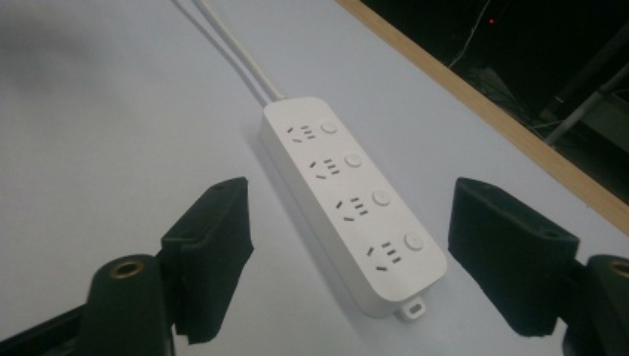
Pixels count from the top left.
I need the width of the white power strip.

72 mm.

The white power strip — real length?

212 mm.

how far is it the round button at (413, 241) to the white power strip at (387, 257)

26 mm.

